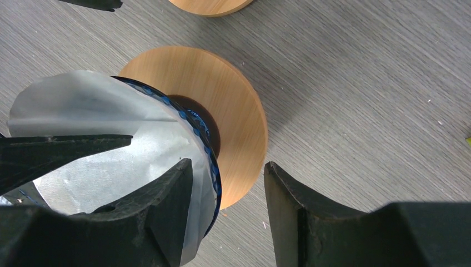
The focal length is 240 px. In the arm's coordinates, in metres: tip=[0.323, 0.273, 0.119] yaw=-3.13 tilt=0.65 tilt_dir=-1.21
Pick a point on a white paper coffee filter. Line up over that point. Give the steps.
White paper coffee filter: pixel (77, 103)
Spot straight below the gripper: (227, 165)
Error right in the image ~ -0.056 m
Error up in the image ~ 0.043 m
Image right, in the arm's axes = (cos(yaw), sin(yaw)) = (cos(-3.13), sin(-3.13)) = (-1.000, -0.012)
Image up, in the arm's axes = (-sin(yaw), cos(yaw)) = (0.012, -1.000)
Move = error right * image right + error up * image up = -0.056 * (-1.000, -0.012) + 0.043 * (0.012, -1.000) = (0.057, -0.042) m
Goal = tip + move = (0.323, 0.273) + (0.057, -0.042) = (0.380, 0.231) m
Length of the move = sqrt(0.057**2 + (-0.042)**2) = 0.071 m
Lined up before moving (within 0.02 m)? 0.071 >= 0.02, so no
